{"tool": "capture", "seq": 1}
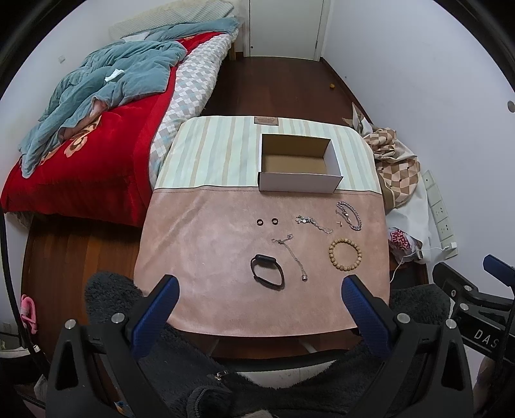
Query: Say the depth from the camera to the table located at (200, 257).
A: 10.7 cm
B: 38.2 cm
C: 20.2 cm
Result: B
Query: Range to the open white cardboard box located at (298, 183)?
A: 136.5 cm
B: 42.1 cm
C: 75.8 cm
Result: B
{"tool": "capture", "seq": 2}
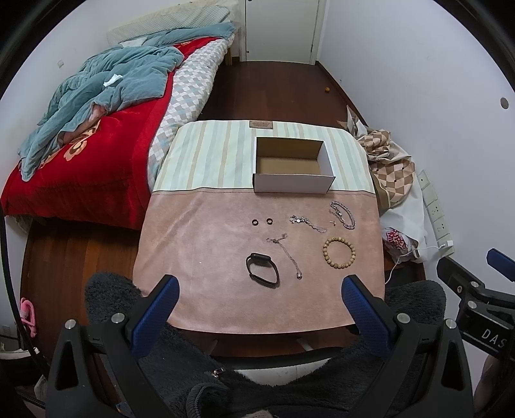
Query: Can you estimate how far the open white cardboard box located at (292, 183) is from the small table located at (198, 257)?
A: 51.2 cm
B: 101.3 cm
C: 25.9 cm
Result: C
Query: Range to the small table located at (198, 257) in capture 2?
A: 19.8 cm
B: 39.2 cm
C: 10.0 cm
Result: B
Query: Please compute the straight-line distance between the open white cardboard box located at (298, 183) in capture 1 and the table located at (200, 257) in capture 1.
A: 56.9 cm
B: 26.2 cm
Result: B
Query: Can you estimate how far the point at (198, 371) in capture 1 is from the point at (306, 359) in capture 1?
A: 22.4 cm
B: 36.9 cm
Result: A
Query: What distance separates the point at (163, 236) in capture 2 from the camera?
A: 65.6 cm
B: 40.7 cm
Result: B
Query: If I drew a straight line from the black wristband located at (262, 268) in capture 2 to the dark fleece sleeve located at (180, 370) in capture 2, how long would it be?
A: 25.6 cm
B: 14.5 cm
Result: A
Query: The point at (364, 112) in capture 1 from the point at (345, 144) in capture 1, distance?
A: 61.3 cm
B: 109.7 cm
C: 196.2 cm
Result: B
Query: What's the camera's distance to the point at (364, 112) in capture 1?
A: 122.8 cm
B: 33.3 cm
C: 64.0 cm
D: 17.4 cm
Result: A
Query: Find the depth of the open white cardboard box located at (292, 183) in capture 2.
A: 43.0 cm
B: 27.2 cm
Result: A
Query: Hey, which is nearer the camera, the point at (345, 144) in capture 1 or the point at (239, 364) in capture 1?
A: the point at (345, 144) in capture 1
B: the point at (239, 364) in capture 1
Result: B
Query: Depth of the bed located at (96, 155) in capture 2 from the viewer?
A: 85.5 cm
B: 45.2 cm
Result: B
